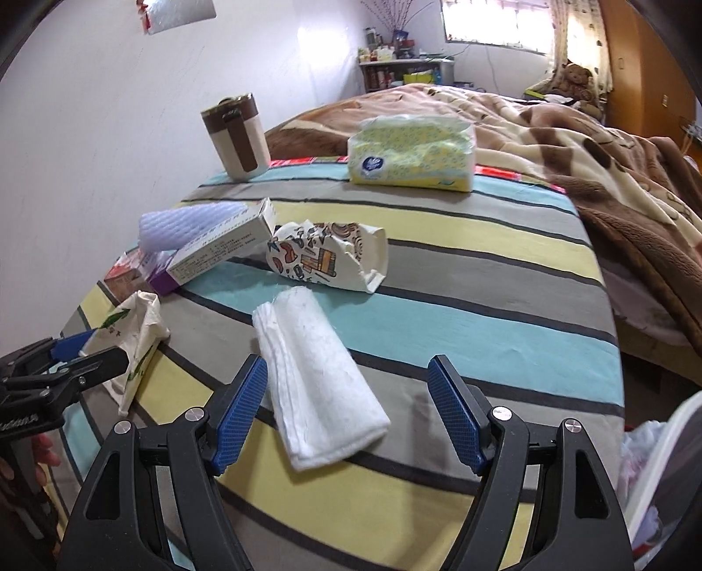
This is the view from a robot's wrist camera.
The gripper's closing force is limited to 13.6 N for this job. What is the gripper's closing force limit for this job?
13.6 N
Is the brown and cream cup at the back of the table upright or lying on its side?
The cup is standing upright.
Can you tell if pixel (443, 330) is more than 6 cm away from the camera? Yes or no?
yes
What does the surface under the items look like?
It is a table covered with striped fabric in blue, yellow and grey with dark lines.
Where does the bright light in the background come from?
A window at the back
